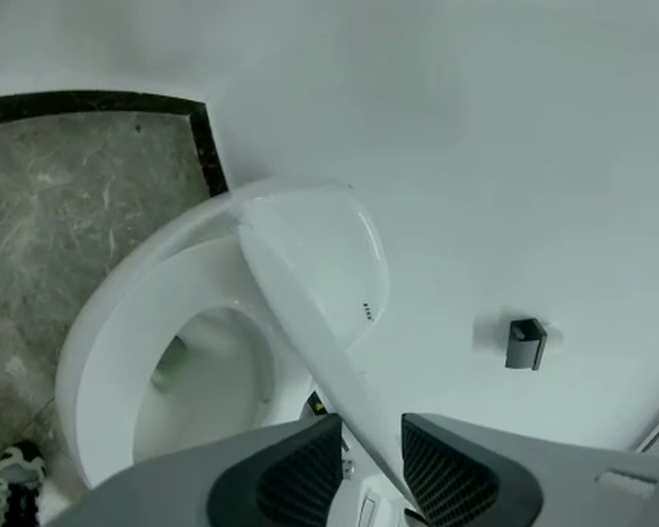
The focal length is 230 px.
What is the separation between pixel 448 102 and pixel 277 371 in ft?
2.531

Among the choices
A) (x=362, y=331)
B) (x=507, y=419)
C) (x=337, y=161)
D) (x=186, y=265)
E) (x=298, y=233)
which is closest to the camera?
(x=186, y=265)

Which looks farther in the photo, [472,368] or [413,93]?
[472,368]

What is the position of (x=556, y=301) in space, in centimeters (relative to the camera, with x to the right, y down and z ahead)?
(78.9, 10.2, 56.1)

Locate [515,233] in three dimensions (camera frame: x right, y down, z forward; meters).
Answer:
(0.555, -0.116, 0.566)

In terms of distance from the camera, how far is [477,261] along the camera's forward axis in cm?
63.9

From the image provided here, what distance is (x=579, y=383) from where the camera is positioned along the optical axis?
58.6cm

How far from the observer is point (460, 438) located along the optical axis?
6.1cm

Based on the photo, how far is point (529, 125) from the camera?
460 millimetres

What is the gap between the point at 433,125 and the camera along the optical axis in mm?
563

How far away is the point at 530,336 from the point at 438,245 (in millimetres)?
452

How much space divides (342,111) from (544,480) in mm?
791

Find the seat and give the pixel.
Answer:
(104, 374)

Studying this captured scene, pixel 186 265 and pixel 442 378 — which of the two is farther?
pixel 442 378

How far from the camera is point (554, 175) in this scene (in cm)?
46.9

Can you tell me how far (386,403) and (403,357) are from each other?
1.136 ft

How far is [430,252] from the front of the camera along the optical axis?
2.250ft

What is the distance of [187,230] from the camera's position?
306 millimetres
